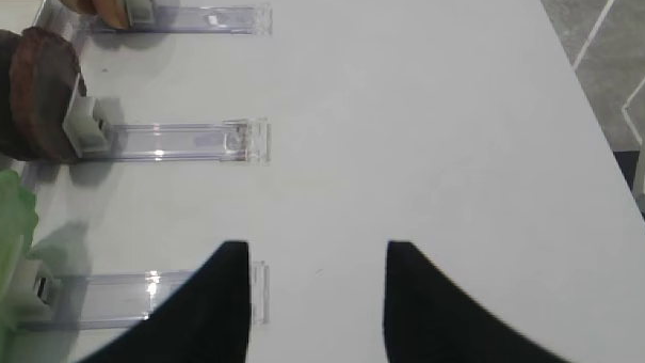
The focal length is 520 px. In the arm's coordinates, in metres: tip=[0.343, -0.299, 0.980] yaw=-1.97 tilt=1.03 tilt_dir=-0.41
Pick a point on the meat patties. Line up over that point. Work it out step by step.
Meat patties: at (28, 92)
Where the gripper would land: below the image
Error right in the image ~ -0.173 m
Error up in the image ~ 0.174 m
Image right, in the arm's axes = (cos(yaw), sin(yaw)) = (cos(-1.97), sin(-1.97)) = (-0.389, -0.921)
Image up, in the arm's axes = (-sin(yaw), cos(yaw)) = (0.921, -0.389)
Move = error right * image right + error up * image up = -0.173 * (-0.389, -0.921) + 0.174 * (0.921, -0.389) = (0.228, 0.092) m
Goal = tip + move = (0.343, -0.299) + (0.228, 0.092) = (0.571, -0.207) m
Length of the move = sqrt(0.228**2 + 0.092**2) = 0.246 m
Lined up before the move (within 0.02 m)? 0.246 >= 0.02, so no
